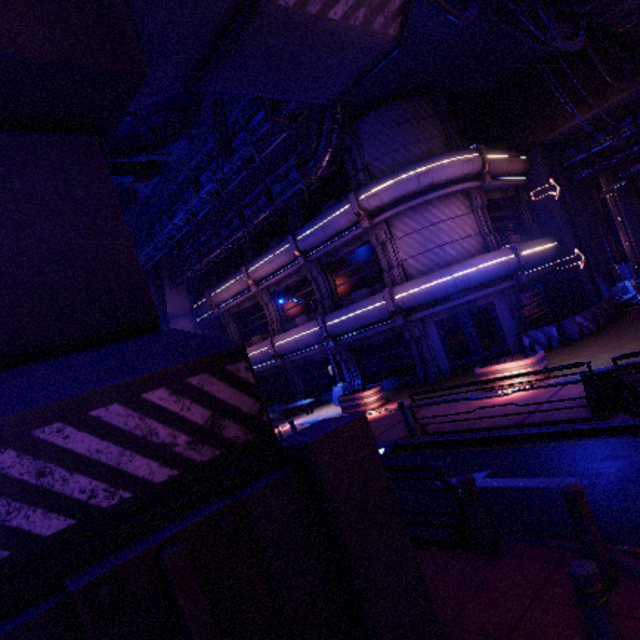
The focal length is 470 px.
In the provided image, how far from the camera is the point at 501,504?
7896mm

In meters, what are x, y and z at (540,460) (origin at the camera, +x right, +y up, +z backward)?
(4.35, -2.78, -9.16)

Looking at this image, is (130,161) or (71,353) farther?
(130,161)

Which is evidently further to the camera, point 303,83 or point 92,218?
point 303,83

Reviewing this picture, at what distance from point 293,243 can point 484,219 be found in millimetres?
9497

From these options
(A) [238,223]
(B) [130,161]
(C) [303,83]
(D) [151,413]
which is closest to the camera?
(D) [151,413]

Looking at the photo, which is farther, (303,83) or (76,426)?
(303,83)

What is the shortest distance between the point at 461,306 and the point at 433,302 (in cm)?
171

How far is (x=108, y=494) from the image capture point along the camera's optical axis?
3292mm

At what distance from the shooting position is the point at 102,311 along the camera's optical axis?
400 cm

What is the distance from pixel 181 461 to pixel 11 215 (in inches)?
92.0

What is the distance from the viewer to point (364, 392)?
19.9 metres

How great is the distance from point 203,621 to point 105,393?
1.67 m

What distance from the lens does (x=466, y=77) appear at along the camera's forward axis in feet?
72.2

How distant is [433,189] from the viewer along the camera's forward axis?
67.2ft

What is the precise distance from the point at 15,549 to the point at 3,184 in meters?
2.70

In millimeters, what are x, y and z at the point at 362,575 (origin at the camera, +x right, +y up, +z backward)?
(354, -2100, -3799)

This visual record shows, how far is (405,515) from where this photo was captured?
8841mm

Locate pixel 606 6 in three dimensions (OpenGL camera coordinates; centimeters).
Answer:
(919, 1000, -1533)

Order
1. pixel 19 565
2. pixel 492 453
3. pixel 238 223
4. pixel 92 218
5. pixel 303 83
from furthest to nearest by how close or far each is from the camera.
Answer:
pixel 238 223, pixel 492 453, pixel 303 83, pixel 92 218, pixel 19 565

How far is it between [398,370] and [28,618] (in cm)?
2168

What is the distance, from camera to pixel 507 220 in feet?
78.7

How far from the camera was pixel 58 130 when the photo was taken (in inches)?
165
